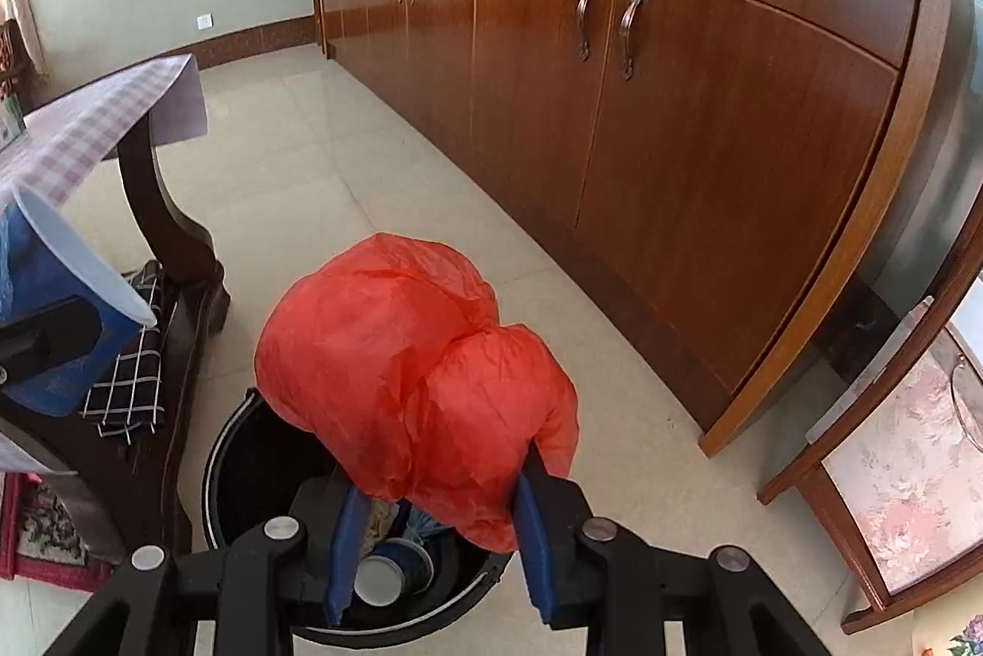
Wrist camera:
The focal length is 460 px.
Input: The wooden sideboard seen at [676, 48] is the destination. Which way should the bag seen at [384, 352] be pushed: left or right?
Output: right
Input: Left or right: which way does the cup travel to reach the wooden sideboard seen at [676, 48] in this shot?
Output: right
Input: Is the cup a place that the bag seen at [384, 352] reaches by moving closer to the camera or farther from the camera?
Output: farther
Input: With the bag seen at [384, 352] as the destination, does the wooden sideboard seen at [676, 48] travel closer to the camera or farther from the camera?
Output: closer
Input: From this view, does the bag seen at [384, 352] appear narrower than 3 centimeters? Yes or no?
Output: no
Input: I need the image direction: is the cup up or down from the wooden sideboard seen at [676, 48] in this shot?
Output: down
